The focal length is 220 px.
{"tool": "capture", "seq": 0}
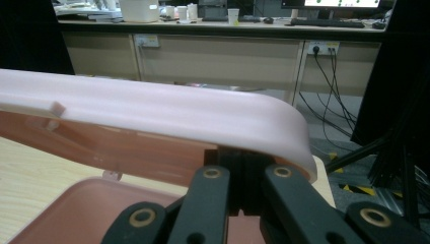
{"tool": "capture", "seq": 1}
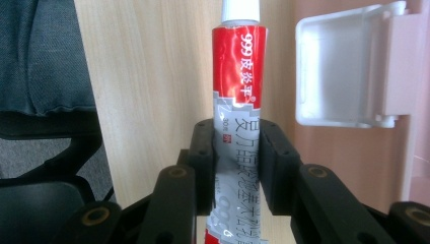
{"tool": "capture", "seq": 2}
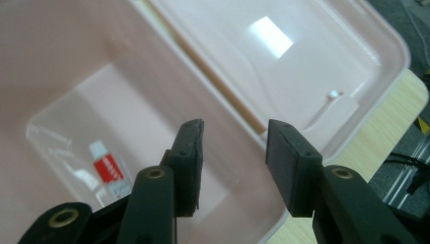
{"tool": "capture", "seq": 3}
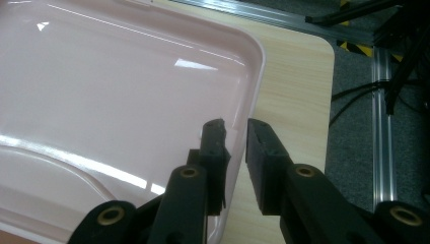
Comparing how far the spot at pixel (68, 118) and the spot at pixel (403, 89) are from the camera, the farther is the spot at pixel (403, 89).
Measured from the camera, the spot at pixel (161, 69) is 0.2 m away.
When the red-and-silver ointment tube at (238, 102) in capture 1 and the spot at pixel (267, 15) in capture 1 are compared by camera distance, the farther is the spot at pixel (267, 15) in capture 1.
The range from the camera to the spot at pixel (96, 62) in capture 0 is 1.7 m.
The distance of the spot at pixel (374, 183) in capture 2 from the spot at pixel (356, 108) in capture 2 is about 1.0 m.
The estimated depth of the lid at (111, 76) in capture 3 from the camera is 0.2 m.
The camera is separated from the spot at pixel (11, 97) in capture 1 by 0.3 m.
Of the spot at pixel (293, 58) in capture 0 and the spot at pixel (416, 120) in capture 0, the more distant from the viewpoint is the spot at pixel (293, 58) in capture 0.
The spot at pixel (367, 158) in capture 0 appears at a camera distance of 1.3 m.
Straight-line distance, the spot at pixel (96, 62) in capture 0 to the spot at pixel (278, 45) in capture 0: 1.3 m.
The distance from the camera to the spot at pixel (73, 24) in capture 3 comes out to 0.2 m.
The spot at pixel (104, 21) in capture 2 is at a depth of 0.2 m.
